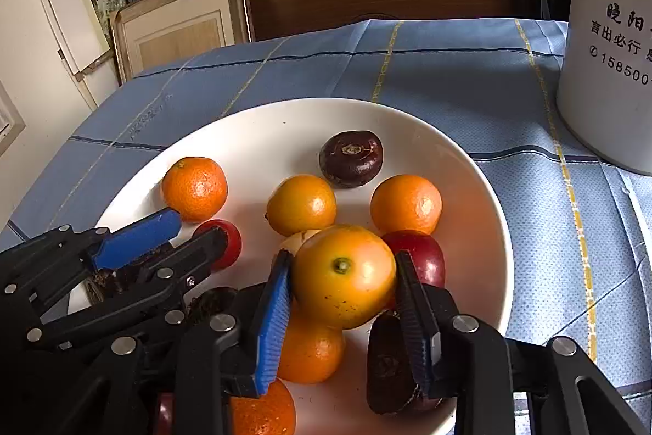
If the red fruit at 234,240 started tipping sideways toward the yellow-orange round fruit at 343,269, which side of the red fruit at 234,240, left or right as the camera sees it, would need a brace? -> Right
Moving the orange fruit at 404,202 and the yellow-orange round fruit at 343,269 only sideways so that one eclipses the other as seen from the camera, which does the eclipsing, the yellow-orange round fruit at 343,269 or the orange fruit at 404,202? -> The yellow-orange round fruit
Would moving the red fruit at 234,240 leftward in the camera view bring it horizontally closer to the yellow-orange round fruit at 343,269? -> No
